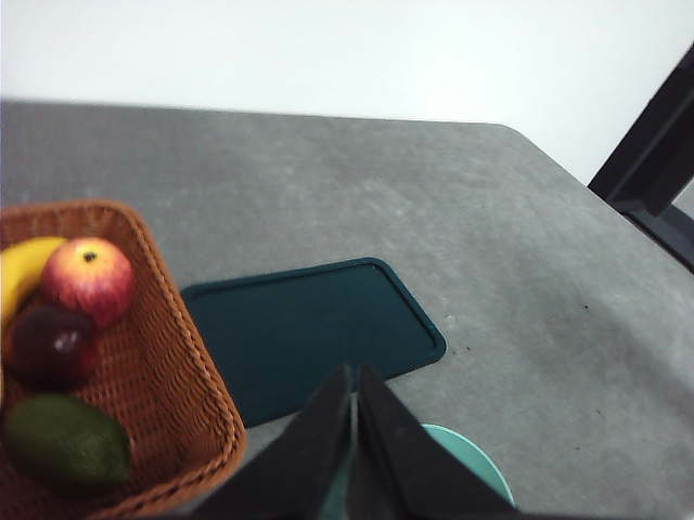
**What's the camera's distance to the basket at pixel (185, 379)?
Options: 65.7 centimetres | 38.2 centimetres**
38.2 centimetres

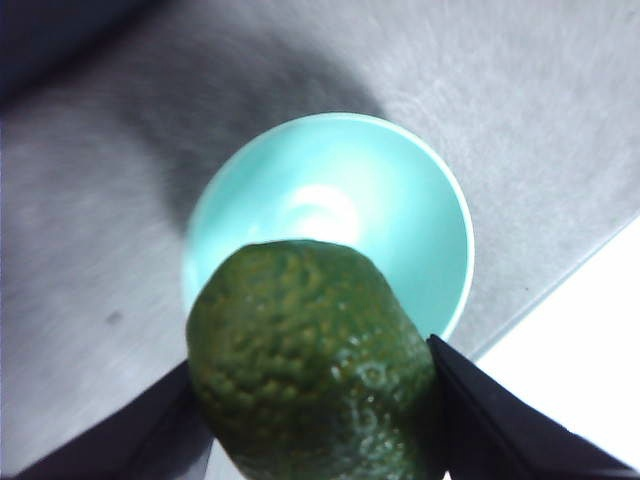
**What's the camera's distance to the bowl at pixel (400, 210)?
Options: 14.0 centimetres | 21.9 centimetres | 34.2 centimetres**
21.9 centimetres

